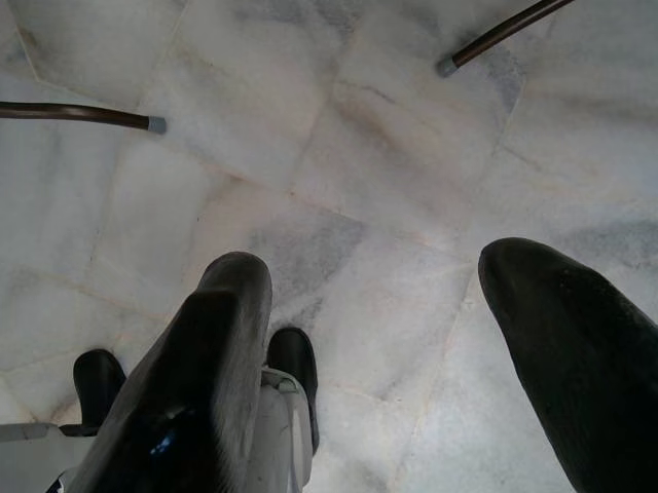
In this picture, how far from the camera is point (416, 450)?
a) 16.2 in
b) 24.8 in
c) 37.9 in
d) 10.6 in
b
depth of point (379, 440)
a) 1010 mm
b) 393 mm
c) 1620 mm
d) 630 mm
d
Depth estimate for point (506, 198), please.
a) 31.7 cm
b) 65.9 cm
b
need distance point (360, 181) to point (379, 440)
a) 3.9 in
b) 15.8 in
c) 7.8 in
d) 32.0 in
b
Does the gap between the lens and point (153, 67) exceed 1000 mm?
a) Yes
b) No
b
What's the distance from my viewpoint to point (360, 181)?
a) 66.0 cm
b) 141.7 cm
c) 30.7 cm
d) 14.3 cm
a
